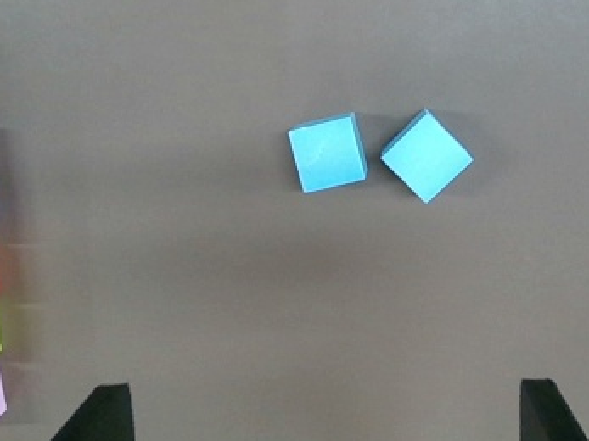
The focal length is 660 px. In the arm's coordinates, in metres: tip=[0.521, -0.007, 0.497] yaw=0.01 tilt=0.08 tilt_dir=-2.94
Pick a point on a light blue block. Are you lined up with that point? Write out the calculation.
Light blue block: pixel (425, 155)
Spot straight below the gripper: (393, 154)
Offset right in the picture ≈ 0.029 m
Offset up in the picture ≈ -0.001 m
Picture right, in the arm's axes = (cos(yaw), sin(yaw)) = (cos(0.01), sin(0.01)) = (1.000, 0.010)
Picture up, in the arm's axes = (-sin(yaw), cos(yaw)) = (-0.010, 1.000)
Move = offset right · picture right + offset up · picture up = 0.029 · (1.000, 0.010) + (-0.001) · (-0.010, 1.000) = (0.029, -0.001) m
Target = tip + move = (0.521, -0.007) + (0.029, -0.001) = (0.550, -0.008) m
Distance to move = √(0.029² + (-0.001)²) = 0.029 m
Lined up (within 0.02 m)? 0.029 ≥ 0.02, so no
